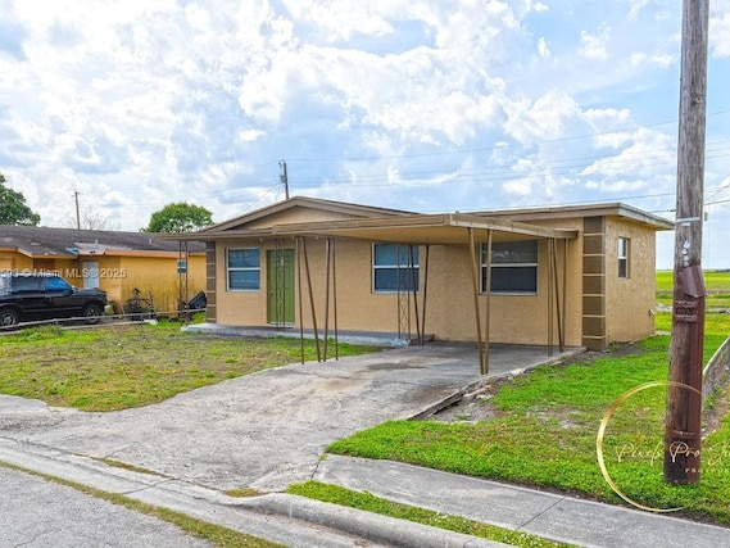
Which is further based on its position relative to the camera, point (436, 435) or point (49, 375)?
point (49, 375)

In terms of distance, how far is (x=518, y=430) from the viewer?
657 centimetres

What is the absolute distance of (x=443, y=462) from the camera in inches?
219

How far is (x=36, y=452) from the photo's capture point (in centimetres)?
663

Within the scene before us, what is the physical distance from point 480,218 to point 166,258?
57.9 feet

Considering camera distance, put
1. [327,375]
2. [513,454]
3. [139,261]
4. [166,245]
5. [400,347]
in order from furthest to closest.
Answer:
[166,245] > [139,261] > [400,347] > [327,375] > [513,454]

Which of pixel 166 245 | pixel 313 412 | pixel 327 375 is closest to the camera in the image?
pixel 313 412

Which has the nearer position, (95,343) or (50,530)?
(50,530)

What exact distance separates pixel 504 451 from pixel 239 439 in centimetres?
276

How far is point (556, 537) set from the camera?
13.4 ft

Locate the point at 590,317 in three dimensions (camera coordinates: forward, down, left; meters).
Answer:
(12.74, 0.86, -4.43)

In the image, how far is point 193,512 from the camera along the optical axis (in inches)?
192

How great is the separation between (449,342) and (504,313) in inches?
54.5

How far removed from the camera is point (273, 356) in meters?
12.4

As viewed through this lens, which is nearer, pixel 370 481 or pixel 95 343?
pixel 370 481

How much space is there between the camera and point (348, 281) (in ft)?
51.4

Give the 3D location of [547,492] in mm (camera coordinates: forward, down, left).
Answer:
(4920, 1652, -1379)

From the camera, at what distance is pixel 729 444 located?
5883mm

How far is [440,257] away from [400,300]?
4.47 ft

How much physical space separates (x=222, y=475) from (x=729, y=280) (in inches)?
2924

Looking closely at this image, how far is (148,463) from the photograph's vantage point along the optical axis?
6147 millimetres

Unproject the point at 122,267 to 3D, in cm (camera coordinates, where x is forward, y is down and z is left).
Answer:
(2282, -22, 848)

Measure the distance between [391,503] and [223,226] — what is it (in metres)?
13.5
